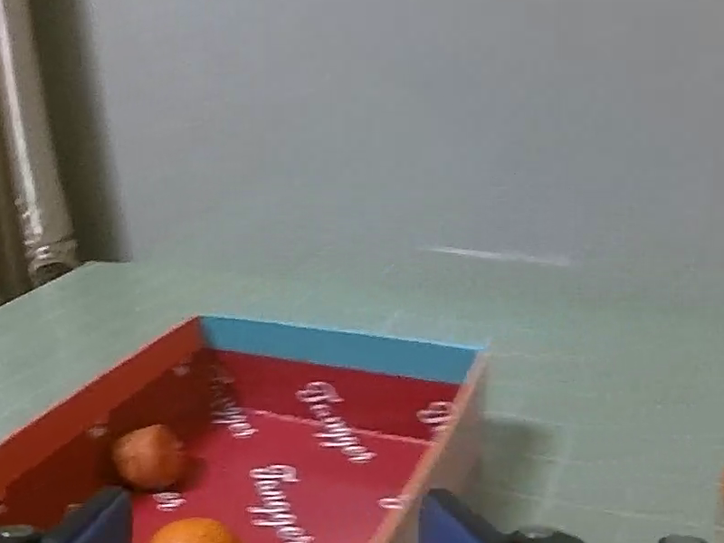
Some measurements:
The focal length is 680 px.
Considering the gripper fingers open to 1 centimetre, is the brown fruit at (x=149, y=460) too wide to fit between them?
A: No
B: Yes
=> B
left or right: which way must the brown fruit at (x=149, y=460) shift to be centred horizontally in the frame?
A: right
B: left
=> A
